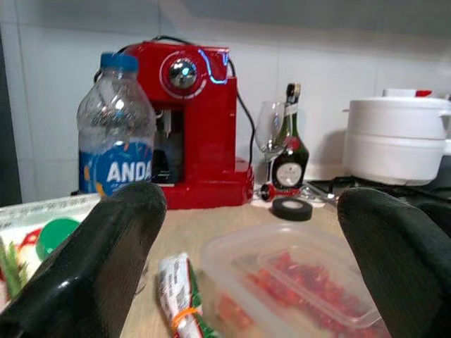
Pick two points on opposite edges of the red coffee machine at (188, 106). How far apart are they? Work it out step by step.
Physical size: about 27.9 cm
Edges: (175, 44), (211, 207)
Apparent size = sqrt((211 - 175)^2 + (207 - 44)^2) = 167 px
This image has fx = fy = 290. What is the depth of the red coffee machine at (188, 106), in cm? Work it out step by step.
Depth = focal length * physical size / apparent size = 290 * 27.9 / 167 = 48.4 cm
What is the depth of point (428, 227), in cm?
6.7
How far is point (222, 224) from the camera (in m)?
0.443
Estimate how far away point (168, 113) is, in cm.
52.2
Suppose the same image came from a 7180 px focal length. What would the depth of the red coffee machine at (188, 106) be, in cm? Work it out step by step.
Depth = focal length * physical size / apparent size = 7180 * 27.9 / 167 = 1199.5 cm
